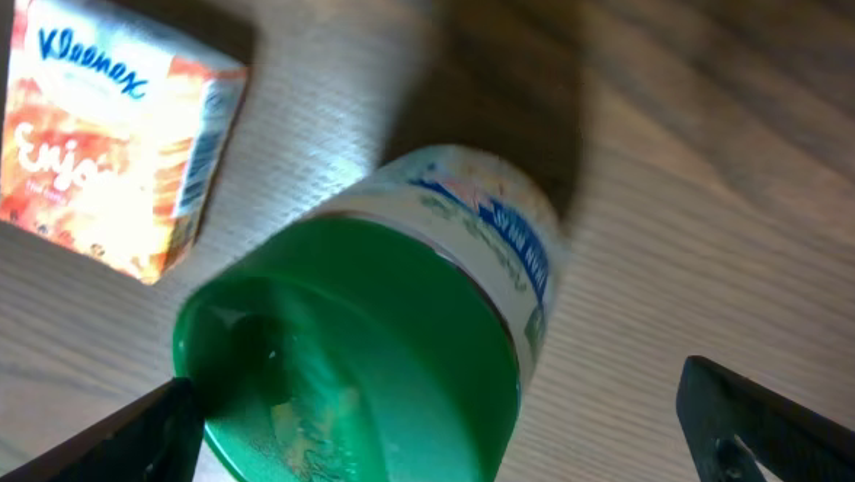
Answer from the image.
### How far off is the green-lidded container at (359, 340) from the hand's fingertips?
26 millimetres.

### Required end-effector translation to the barcode at (207, 141)?
Left 66 millimetres / up 38 millimetres / forward 67 millimetres.

